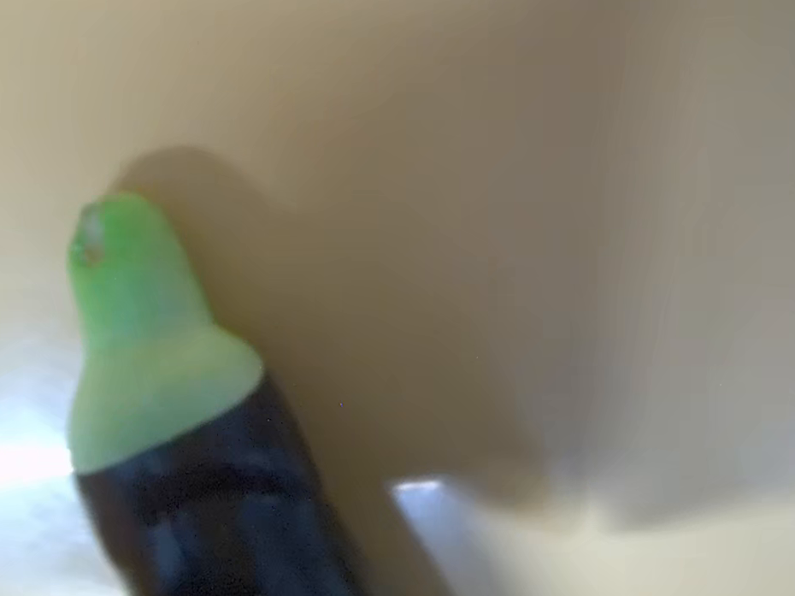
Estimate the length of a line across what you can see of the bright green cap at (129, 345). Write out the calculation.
Real size ≈ 2.9 cm
Endpoints: (72, 240), (178, 434)
Size in the image = √((178 - 72)² + (434 - 240)²) = 221 px
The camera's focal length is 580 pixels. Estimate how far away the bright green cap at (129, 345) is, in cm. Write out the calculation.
Depth = focal length · real size / size in the image = 580 · 2.9 / 221 = 7.6 cm
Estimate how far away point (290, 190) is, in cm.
8.4
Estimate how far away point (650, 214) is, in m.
0.092
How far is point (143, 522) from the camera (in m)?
0.074
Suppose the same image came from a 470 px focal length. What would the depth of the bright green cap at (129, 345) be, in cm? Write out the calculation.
Depth = focal length · real size / size in the image = 470 · 2.9 / 221 = 6.2 cm
